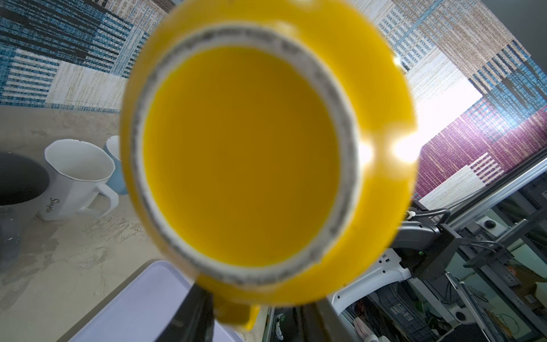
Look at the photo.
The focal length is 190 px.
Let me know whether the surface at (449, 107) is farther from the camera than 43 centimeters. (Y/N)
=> Y
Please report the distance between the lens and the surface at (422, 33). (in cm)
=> 56.7 centimeters
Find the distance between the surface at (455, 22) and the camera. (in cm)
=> 54.6 centimeters
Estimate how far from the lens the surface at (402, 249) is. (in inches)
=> 15.3 inches
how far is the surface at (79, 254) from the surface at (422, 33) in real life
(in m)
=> 0.957 meters
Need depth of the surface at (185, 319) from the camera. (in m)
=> 0.060 meters
